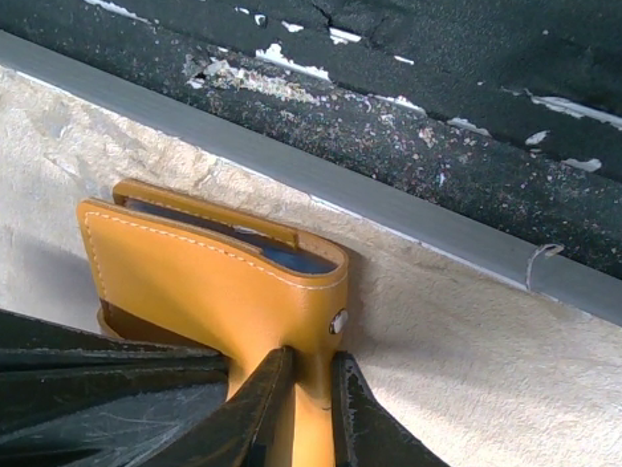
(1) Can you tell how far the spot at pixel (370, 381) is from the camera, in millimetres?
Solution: 154 millimetres
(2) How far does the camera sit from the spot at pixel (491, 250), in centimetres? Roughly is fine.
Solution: 13 centimetres
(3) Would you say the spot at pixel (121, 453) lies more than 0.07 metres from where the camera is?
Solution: yes
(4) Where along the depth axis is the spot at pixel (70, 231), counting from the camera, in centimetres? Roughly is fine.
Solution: 19 centimetres
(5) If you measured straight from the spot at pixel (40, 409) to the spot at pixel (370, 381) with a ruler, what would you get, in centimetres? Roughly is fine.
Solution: 8 centimetres
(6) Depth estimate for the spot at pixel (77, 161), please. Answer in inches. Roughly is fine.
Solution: 7 inches
